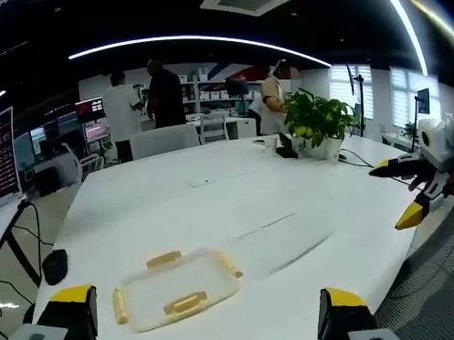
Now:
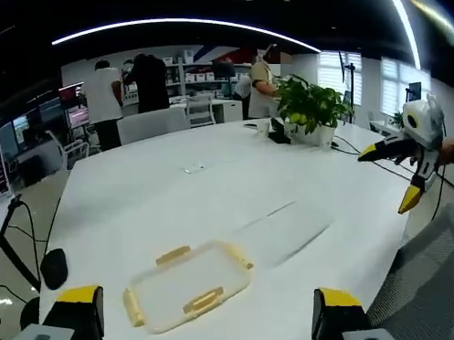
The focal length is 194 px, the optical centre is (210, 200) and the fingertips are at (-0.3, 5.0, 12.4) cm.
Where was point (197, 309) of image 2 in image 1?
[179, 311]
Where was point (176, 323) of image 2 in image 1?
[159, 323]
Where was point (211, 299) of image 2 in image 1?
[193, 302]
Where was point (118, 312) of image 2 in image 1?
[108, 311]
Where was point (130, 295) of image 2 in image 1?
[118, 294]
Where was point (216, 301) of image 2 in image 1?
[199, 305]
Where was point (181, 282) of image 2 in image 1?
[169, 286]
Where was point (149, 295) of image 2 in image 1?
[138, 297]
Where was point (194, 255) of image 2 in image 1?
[184, 261]
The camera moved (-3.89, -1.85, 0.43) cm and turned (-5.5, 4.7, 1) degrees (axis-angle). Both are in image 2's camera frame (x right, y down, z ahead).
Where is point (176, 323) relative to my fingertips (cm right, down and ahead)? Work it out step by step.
Same point in image 1: (159, 323)
Lens distortion: too large to triangulate
Depth by eye ~ 22.1 cm
Right of the camera ~ -4.5 cm
Down from the camera ~ 16.6 cm
Offset = (right, down, depth) - fingertips = (-4.5, 16.6, 22.1) - (-0.3, 5.0, 12.4) = (-4.2, 11.6, 9.7) cm
If I closed now, would that point be between the fingertips? no
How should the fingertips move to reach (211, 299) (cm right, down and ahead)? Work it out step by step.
Same point in image 1: (193, 302)
Lens distortion: significant, but it mostly cancels in the depth
Corrected for the turn = (193, 302) rotated by (5.5, -4.7, -1) degrees = (179, 281)
Disparity in x = 179 - 211 = -32 px
Pixels from centre = 179 - 210 = -31 px
Depth = (focal length * move right - pixels from centre * move ahead) / disparity = (194 * (-3.89) - (-31) * 0.43) / (-32) = (-754.66 - (-13.33)) / (-32) = -741.33 / (-32) = 23.2 cm
Right of the camera ~ 0.1 cm
Down from the camera ~ 13.1 cm
Offset = (right, down, depth) - fingertips = (0.1, 13.1, 23.2) - (-0.3, 5.0, 12.4) = (0.4, 8.1, 10.8) cm
If I closed now, would that point be between the fingertips? no
